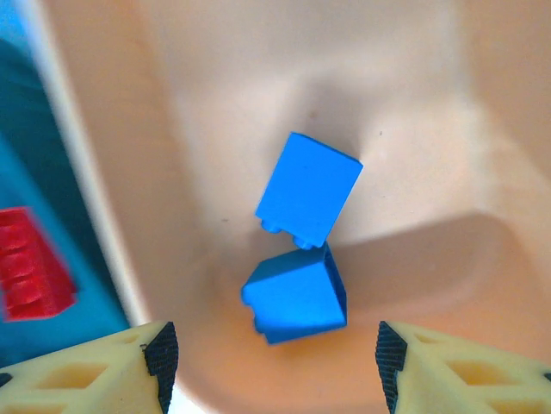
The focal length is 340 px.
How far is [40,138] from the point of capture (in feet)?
0.495

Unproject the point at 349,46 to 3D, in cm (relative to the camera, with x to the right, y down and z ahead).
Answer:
(3.4, -7.6, 15.6)

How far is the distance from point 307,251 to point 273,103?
0.246 ft

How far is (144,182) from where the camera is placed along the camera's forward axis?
0.477ft

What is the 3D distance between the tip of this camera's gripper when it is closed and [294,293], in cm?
5.7

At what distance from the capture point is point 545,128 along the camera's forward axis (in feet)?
0.370

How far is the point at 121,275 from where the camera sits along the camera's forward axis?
127 millimetres

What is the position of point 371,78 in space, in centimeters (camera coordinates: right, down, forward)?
(4.5, -6.2, 15.7)

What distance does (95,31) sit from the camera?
0.441ft

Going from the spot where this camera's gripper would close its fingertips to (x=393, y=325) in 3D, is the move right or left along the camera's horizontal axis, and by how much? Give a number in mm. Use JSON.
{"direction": "right", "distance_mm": 29}

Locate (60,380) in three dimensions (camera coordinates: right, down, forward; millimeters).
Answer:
(-43, 34, 67)

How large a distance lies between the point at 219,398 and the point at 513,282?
13.2cm

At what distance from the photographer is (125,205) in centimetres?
13.2

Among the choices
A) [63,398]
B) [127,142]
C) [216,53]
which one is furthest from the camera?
[216,53]

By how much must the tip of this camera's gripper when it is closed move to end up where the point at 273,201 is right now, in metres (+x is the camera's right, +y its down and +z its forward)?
(-0.002, -0.039, 0.051)

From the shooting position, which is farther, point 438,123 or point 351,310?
point 351,310

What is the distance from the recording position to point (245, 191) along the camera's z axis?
0.178m

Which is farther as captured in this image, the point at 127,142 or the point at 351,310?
the point at 351,310

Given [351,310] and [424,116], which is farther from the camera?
[351,310]

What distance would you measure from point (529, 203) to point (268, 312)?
11.6 cm

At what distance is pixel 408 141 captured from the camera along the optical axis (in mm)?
159

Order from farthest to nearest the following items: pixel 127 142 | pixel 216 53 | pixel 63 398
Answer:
pixel 216 53
pixel 127 142
pixel 63 398

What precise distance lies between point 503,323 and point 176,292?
136 millimetres

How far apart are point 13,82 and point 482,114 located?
8.48 inches

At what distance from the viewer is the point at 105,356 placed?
0.229 ft

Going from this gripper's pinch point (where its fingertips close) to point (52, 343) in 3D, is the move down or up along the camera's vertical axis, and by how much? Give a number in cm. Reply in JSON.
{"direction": "down", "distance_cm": 5.3}

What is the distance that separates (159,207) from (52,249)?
0.285ft
